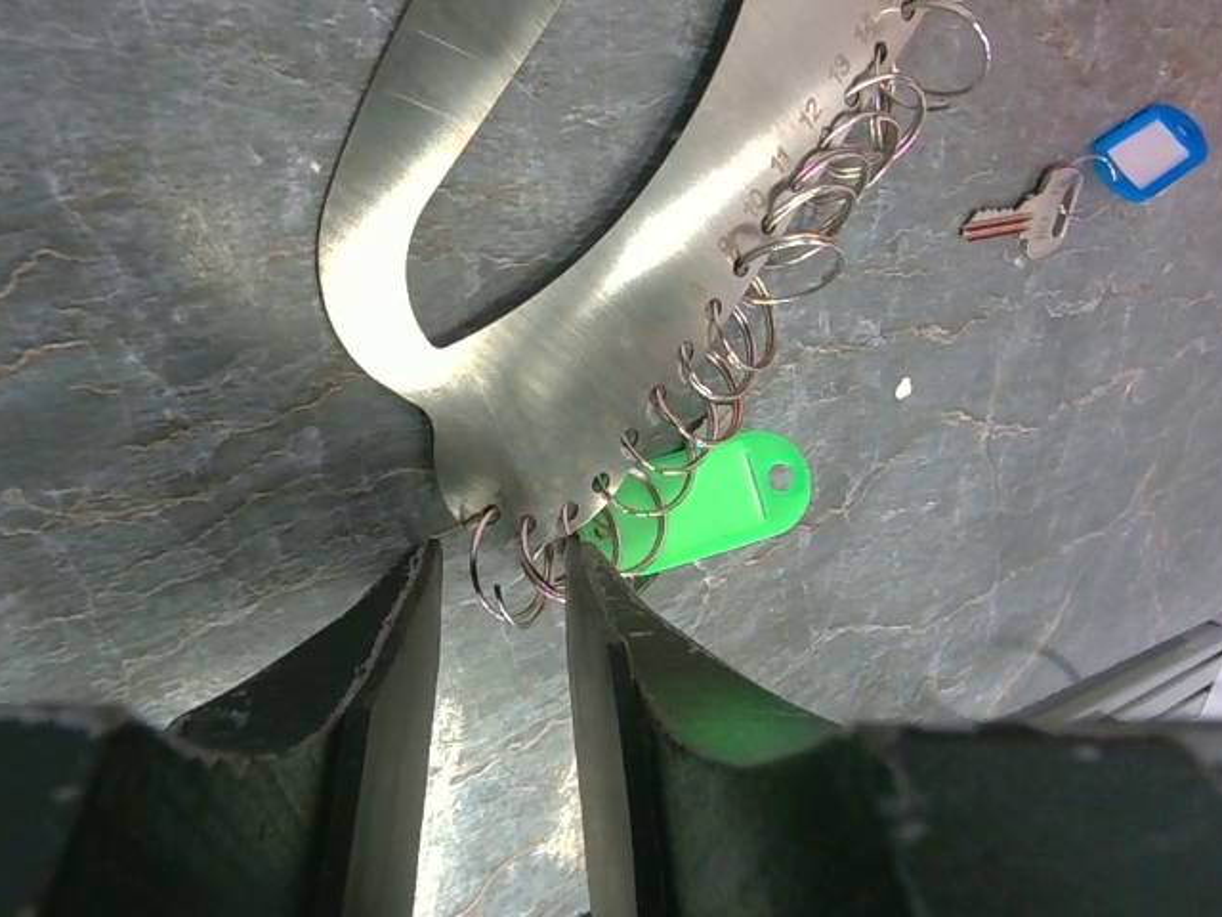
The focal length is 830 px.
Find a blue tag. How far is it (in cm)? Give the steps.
Location: (1154, 151)
Edges: (1131, 121), (1170, 184)
Size in the image = sqrt((1170 - 1131)**2 + (184 - 121)**2) = 74 px
True size ~ 2.2 cm
Depth = focal length * true size / size in the image = 830 * 2.2 / 74 = 24.7 cm
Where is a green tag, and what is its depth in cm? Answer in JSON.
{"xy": [743, 507], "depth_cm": 16.7}
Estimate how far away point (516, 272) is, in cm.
14.1
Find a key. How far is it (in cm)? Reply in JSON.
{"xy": [1035, 220], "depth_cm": 22.7}
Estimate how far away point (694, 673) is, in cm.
8.8
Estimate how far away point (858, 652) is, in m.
0.262
